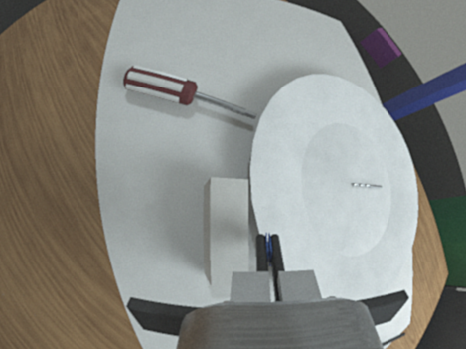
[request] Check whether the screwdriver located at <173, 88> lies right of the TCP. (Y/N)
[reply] N
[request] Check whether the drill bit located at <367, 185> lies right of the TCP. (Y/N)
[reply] Y
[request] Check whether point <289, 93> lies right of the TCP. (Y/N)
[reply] Y
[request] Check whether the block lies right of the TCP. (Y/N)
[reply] N
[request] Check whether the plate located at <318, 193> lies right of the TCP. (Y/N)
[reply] Y
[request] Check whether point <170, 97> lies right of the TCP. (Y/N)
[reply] N
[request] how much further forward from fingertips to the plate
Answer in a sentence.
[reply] The approach-axis offset between the TCP and the plate is 7.1 centimeters.
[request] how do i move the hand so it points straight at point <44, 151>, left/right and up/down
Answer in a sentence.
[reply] Before approaching point <44, 151>, the arm must first move 18.3 centimeters left and 6.3 centimeters up.
